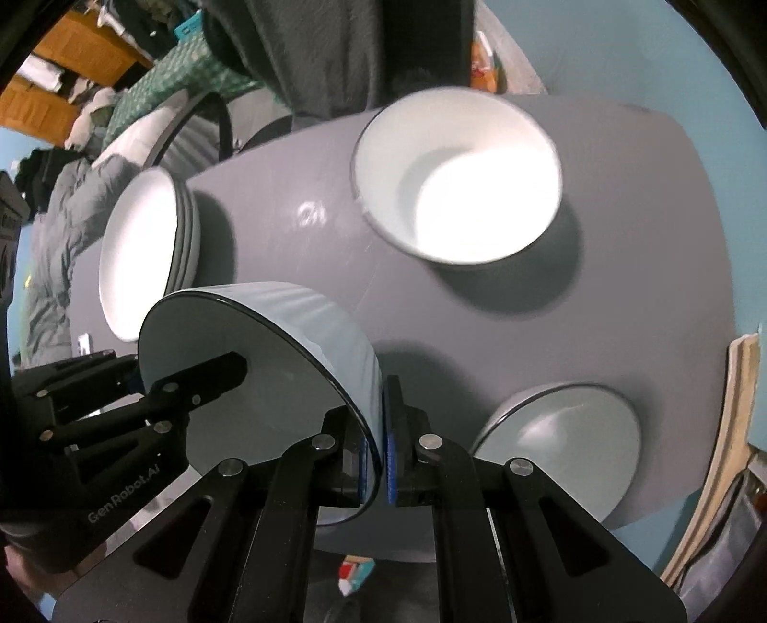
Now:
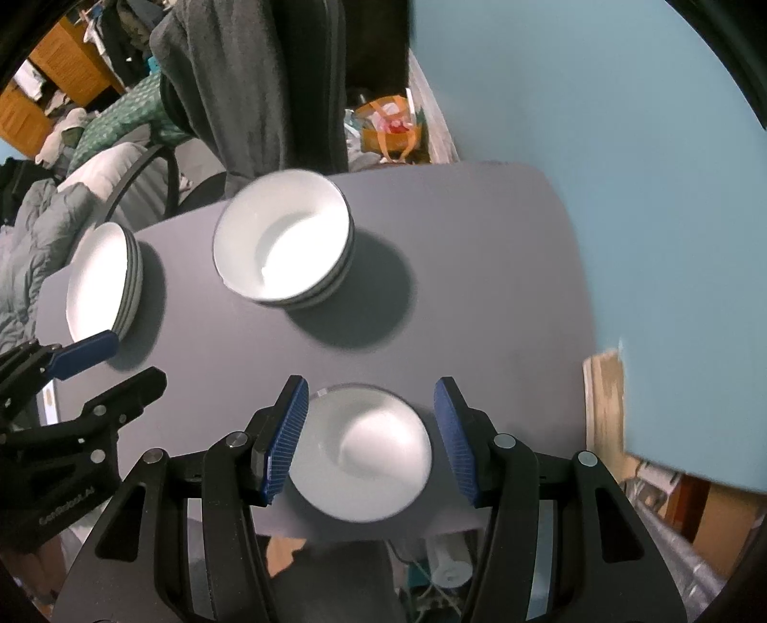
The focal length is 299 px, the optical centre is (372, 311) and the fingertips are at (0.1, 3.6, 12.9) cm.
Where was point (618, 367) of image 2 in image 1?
[758, 352]
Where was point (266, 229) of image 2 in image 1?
[412, 165]
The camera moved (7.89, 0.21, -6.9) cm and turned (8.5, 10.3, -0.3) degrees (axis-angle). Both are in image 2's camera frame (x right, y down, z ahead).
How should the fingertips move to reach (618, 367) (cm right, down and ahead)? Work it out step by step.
Match in image 1: (758, 352)
Lens distortion: too large to triangulate
Estimated depth ≈ 17.8 cm
Right of the camera ≈ 20.0 cm
Down from the camera ≈ 4.5 cm
Offset = (right, down, depth) - fingertips = (20.0, 4.5, 17.8) - (0.1, 3.6, 12.9) = (19.9, 0.9, 4.9) cm
Between the fingers? no
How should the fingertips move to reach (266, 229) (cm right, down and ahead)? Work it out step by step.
Match in image 1: (412, 165)
Lens distortion: too large to triangulate
Estimated depth ≈ 23.3 cm
Right of the camera ≈ -8.9 cm
Down from the camera ≈ -6.9 cm
Offset = (right, down, depth) - fingertips = (-8.9, -6.9, 23.3) - (0.1, 3.6, 12.9) = (-9.0, -10.5, 10.4) cm
Between the fingers? no
